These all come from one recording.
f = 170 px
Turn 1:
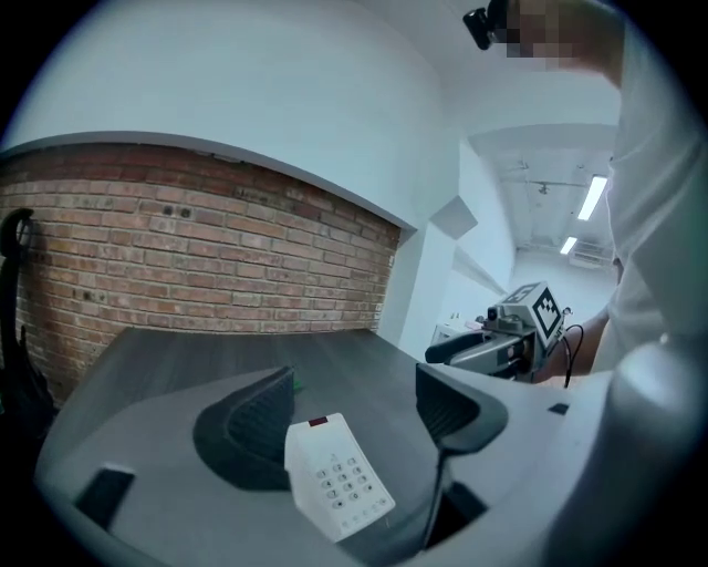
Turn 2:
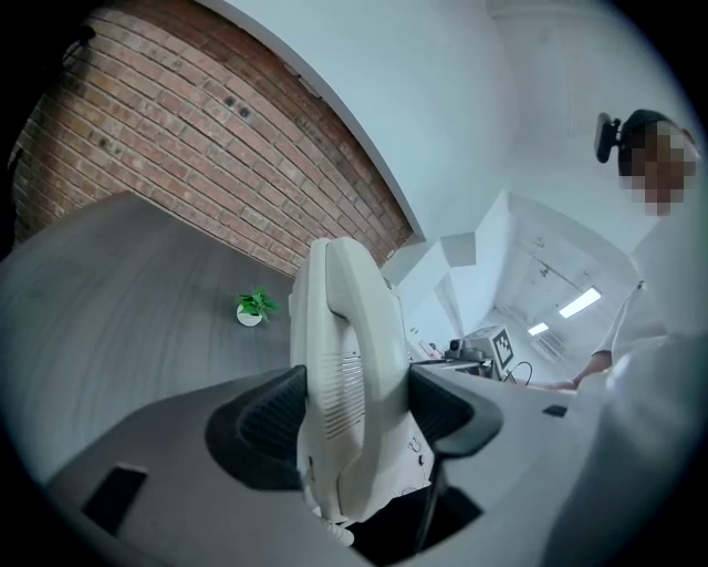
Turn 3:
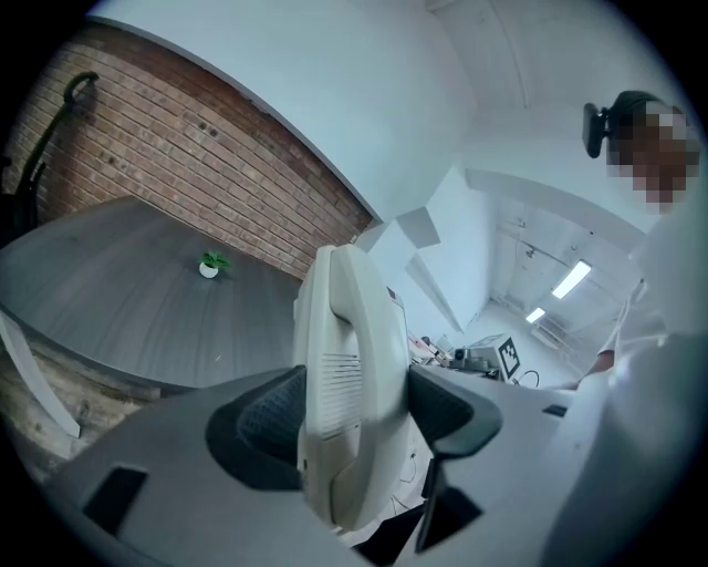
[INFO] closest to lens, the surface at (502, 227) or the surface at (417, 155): The surface at (417, 155).
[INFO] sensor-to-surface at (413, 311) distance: 2.24 m.
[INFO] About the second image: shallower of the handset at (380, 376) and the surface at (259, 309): The handset at (380, 376).
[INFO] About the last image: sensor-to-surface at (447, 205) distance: 1.01 m.
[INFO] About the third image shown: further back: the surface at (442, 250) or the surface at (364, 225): The surface at (442, 250).
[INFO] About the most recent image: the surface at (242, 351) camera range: 0.35 m.
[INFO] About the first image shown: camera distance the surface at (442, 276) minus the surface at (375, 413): 0.66 m.
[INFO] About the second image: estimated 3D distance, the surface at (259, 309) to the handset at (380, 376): 0.36 m.
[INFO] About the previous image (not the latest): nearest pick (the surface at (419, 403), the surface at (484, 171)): The surface at (419, 403).
